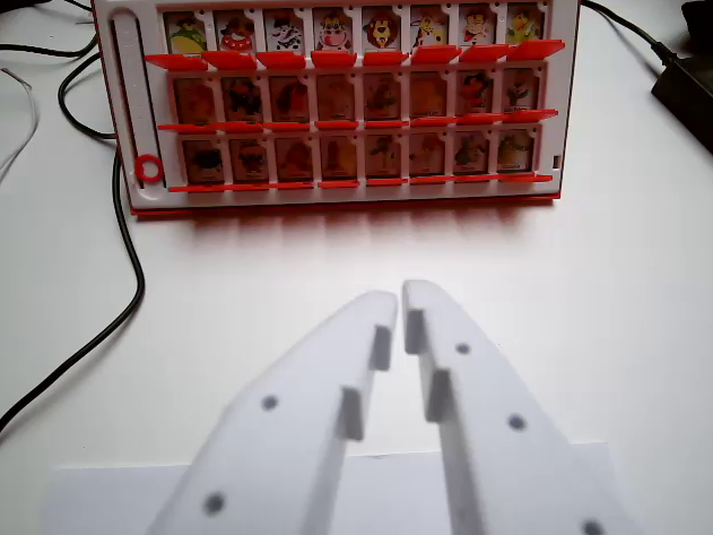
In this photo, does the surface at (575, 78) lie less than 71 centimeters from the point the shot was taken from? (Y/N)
Y
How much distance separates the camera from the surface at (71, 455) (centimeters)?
20.9 centimeters
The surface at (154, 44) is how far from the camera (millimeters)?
242 millimeters
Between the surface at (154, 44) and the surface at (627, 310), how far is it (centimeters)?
34.3 centimeters
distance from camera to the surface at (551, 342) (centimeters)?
24.1 centimeters
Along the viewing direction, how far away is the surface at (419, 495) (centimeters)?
20.0 centimeters
